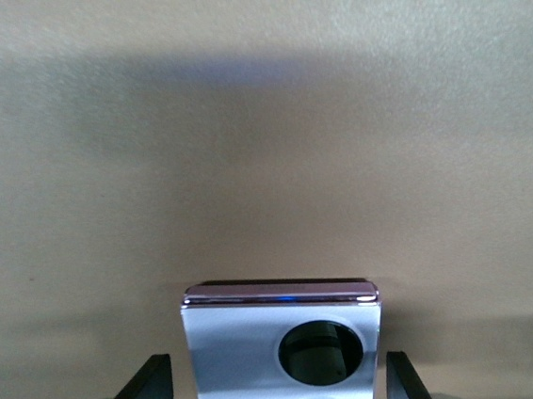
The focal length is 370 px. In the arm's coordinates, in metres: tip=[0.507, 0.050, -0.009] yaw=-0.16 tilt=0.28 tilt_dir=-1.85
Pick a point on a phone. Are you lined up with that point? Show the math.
Phone: at (234, 358)
Going straight down, the gripper lands at: (279, 359)
Offset right in the picture: about -0.015 m
Offset up in the picture: about 0.021 m
Picture right, in the arm's axes = (cos(yaw), sin(yaw)) = (cos(-0.16), sin(-0.16)) = (0.987, -0.159)
Picture up, in the arm's axes = (-sin(yaw), cos(yaw)) = (0.159, 0.987)
Move = offset right * picture right + offset up * picture up = -0.015 * (0.987, -0.159) + 0.021 * (0.159, 0.987) = (-0.011, 0.023) m
Goal = tip + move = (0.507, 0.050) + (-0.011, 0.023) = (0.496, 0.073) m
Length of the move = sqrt((-0.011)^2 + 0.023^2) = 0.025 m
Lined up (within 0.02 m)? 0.025 >= 0.02, so no
